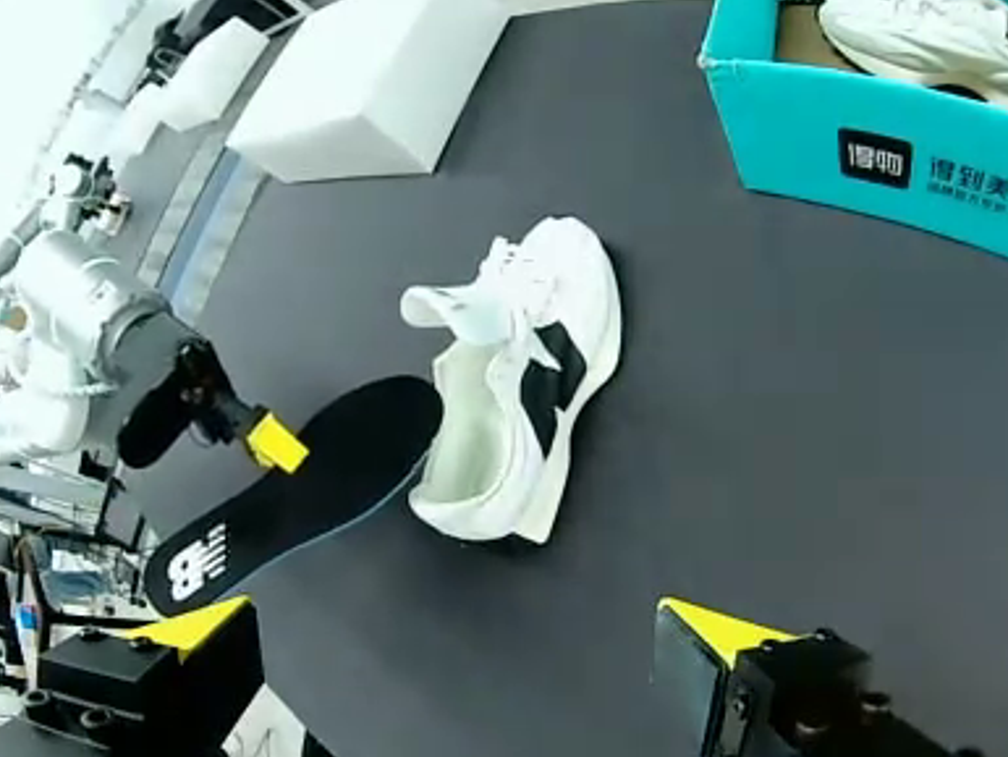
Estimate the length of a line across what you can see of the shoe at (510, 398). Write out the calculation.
True size ≈ 23.9 cm
Edge pixels: (510, 242), (510, 533)
Apparent size = 533 − 242 = 291 px
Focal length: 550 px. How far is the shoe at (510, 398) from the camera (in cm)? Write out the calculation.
Depth = focal length × true size / apparent size = 550 × 23.9 / 291 = 45.2 cm
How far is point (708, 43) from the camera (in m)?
0.291
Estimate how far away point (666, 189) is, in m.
0.461
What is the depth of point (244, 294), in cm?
86.6
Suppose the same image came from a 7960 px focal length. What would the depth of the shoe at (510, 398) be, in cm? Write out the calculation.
Depth = focal length × true size / apparent size = 7960 × 23.9 / 291 = 653.8 cm
